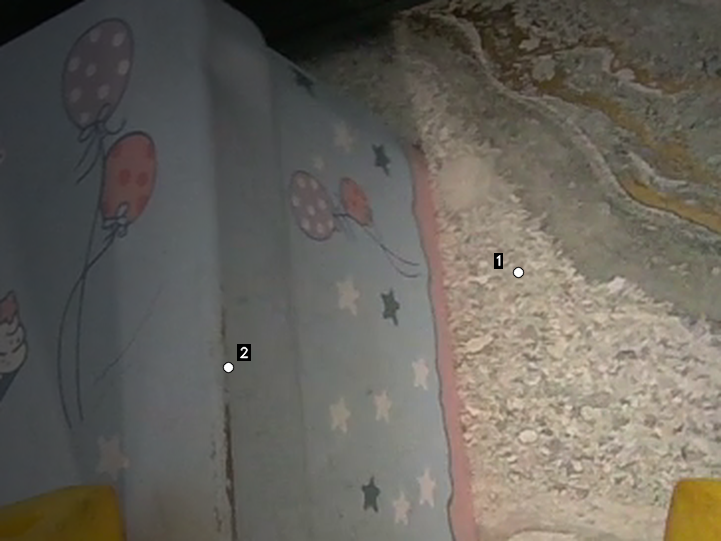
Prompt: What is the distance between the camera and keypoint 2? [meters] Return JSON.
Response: {"estimate_m": 0.096}

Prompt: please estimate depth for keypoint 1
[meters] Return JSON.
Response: {"estimate_m": 0.154}

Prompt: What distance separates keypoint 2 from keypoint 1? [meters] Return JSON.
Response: {"estimate_m": 0.076}

